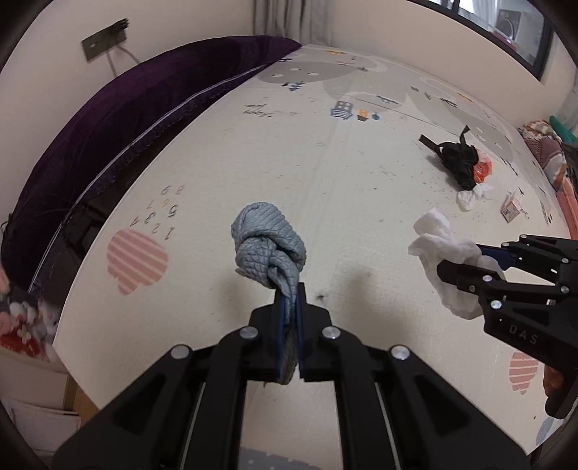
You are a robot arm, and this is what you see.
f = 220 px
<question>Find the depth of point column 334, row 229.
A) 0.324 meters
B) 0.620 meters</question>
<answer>A)</answer>
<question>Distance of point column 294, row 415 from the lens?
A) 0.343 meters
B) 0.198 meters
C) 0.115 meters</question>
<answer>B)</answer>
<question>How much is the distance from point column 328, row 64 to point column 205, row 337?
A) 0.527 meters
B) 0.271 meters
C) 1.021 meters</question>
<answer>C)</answer>
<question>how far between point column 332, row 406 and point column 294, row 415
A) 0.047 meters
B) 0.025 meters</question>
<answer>A)</answer>
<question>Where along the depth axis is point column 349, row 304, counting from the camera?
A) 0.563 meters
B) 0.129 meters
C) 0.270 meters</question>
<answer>C)</answer>
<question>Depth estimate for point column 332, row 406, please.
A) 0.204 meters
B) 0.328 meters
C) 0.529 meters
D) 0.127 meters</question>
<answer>A)</answer>
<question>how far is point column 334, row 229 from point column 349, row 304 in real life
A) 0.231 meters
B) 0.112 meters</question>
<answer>B)</answer>
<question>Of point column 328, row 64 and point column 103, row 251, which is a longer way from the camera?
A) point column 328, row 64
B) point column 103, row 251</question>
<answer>A)</answer>
